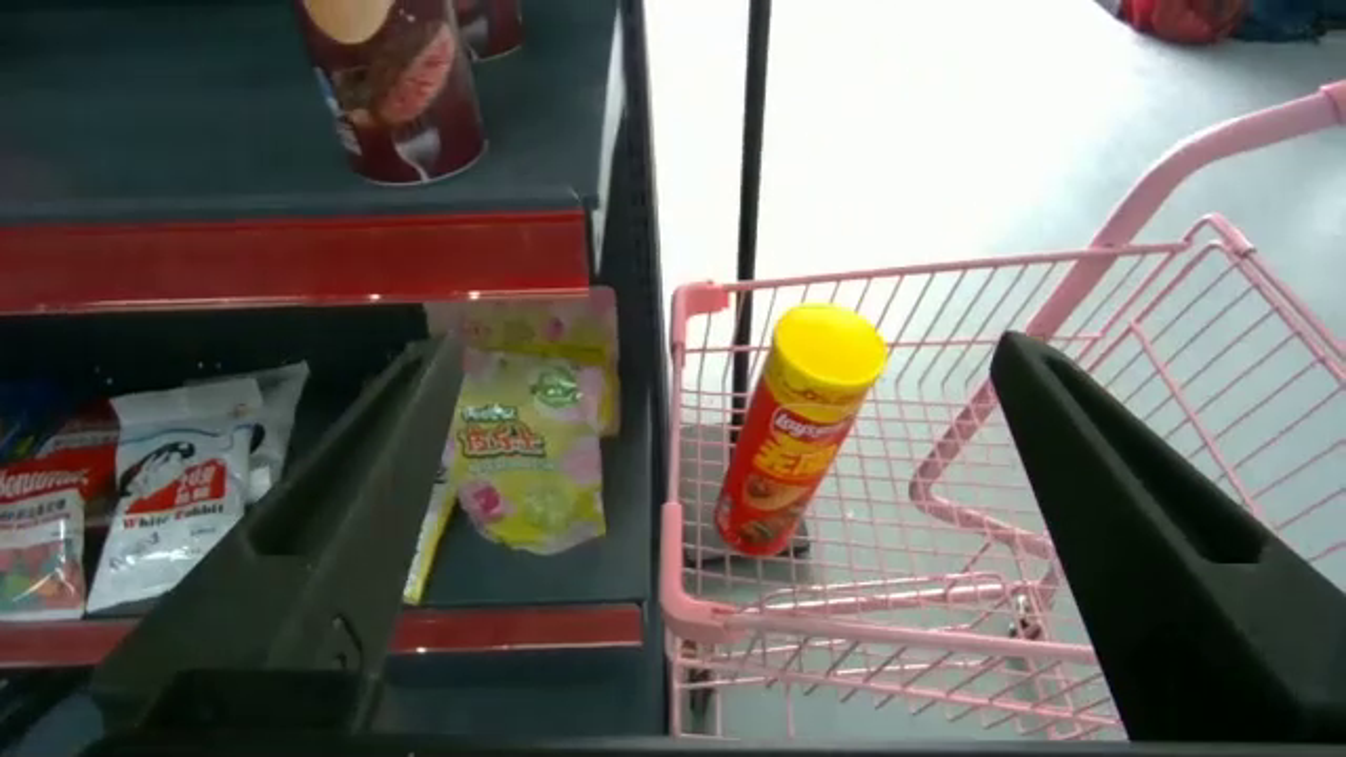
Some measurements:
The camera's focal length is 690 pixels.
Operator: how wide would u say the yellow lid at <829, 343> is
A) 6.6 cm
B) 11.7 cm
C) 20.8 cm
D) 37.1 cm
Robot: A)
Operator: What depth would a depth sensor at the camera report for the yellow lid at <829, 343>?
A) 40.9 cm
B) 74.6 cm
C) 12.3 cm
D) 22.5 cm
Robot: A)
